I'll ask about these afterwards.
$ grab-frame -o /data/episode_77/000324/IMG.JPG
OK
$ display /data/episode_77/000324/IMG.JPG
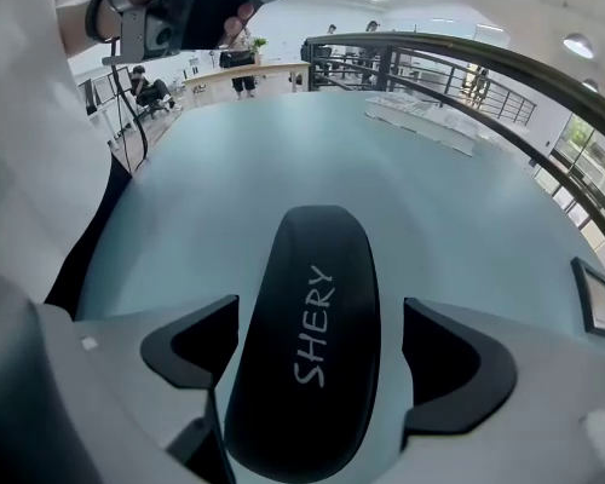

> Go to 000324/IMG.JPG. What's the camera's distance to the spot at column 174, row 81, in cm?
341.3 centimetres
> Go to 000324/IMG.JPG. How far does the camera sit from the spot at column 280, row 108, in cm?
36.7 centimetres
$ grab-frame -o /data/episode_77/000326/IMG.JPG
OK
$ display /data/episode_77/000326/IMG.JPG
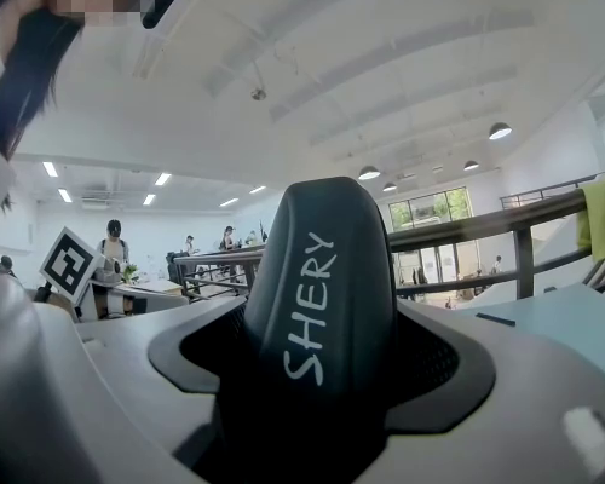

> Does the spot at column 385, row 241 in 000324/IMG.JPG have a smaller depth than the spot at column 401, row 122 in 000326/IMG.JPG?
Yes
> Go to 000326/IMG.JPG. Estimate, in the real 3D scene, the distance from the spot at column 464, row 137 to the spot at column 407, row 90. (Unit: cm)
272.0 centimetres
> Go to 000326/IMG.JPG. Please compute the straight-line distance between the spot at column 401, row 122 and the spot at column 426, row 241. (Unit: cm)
436.4 centimetres
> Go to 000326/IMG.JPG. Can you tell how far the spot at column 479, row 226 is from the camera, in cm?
45.5 centimetres
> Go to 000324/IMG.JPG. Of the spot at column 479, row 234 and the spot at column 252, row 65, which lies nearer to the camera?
The spot at column 479, row 234
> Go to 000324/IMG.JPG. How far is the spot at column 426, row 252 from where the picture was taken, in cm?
14.8 centimetres
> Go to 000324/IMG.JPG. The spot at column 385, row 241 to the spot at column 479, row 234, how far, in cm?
12.1 centimetres
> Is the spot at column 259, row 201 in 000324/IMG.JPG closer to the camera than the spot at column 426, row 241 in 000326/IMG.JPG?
Yes
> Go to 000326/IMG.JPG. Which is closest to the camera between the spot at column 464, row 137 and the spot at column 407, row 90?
The spot at column 407, row 90
